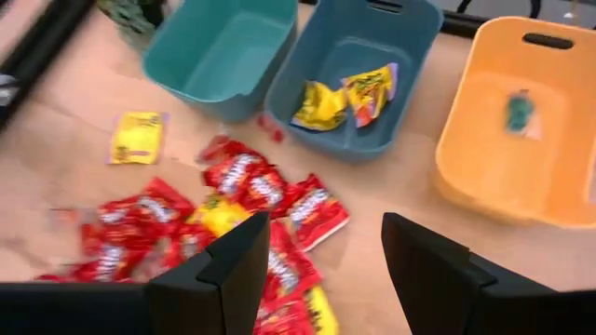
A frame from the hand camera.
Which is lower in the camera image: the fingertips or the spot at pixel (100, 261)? The spot at pixel (100, 261).
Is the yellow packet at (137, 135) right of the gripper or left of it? Left.
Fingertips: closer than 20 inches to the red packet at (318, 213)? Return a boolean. True
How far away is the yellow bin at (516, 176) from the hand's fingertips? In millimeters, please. About 324 millimeters.
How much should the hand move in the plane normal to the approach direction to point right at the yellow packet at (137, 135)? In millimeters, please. Left 241 millimeters, then down 47 millimeters.
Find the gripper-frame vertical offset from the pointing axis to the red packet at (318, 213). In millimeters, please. Down 112 millimeters.
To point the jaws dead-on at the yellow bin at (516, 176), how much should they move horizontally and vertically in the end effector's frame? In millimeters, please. Right 231 millimeters, then down 68 millimeters.
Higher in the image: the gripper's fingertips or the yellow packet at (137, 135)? The yellow packet at (137, 135).
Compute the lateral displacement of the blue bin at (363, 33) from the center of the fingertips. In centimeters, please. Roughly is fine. Right 8 centimeters.
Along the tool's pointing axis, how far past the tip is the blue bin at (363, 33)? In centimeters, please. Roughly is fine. About 36 centimeters.
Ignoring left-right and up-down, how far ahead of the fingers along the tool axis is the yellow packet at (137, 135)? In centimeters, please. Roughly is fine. About 32 centimeters.
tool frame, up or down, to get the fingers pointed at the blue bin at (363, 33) Up.
